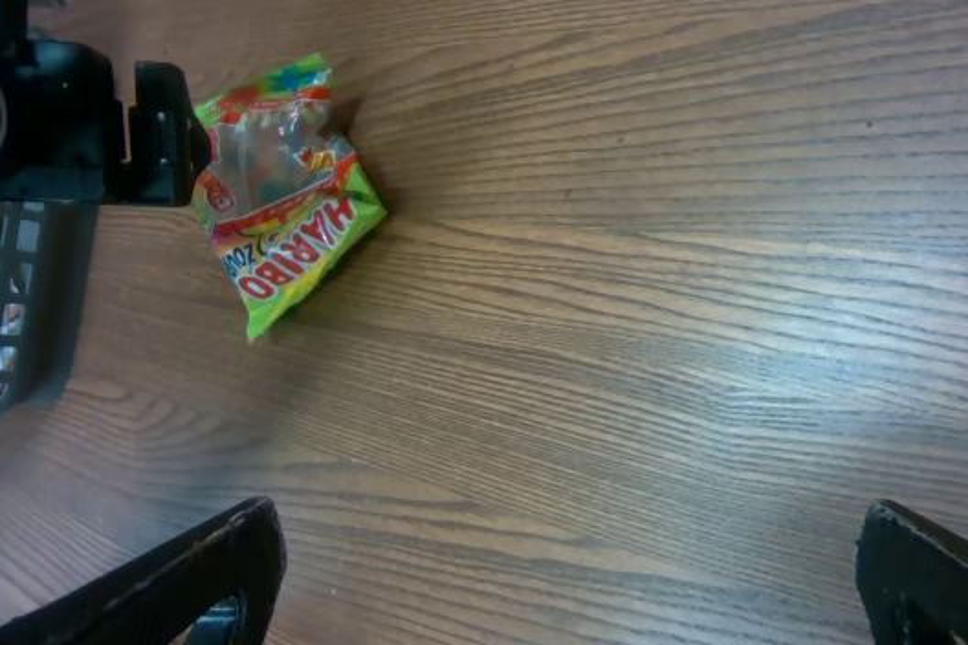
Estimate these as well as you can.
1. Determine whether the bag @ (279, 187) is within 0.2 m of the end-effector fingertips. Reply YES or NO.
NO
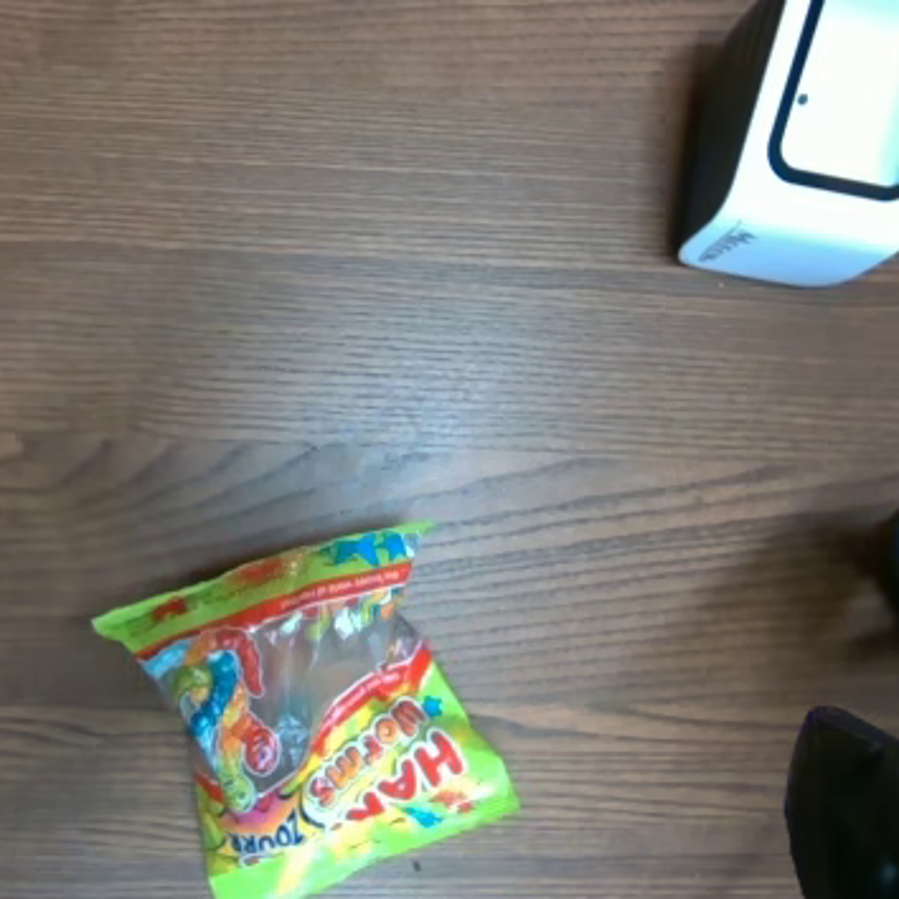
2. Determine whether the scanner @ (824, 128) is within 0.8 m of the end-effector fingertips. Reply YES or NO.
YES
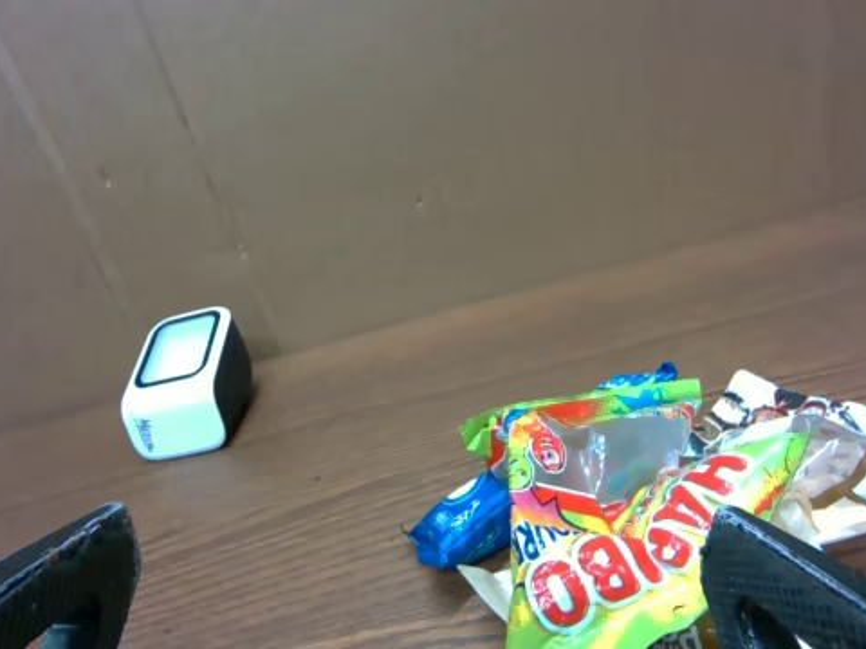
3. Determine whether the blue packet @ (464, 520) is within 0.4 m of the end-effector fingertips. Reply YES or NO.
YES
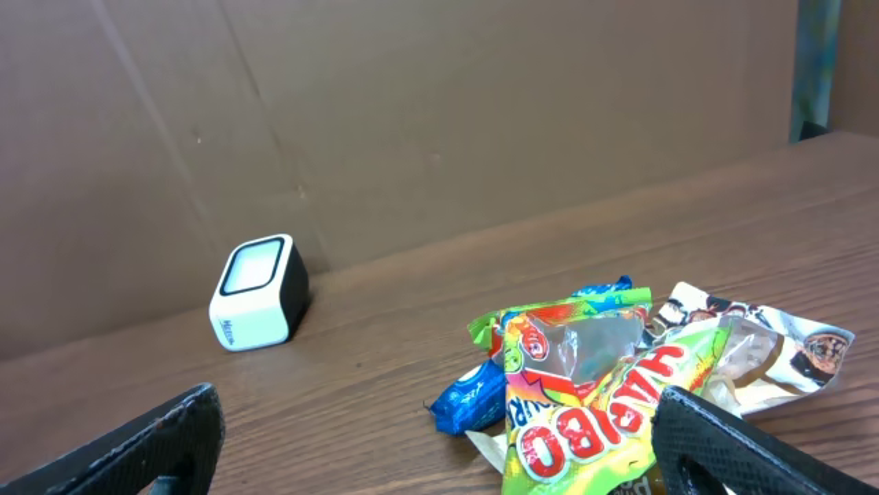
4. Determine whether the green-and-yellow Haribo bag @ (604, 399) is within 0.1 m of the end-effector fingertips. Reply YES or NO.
NO
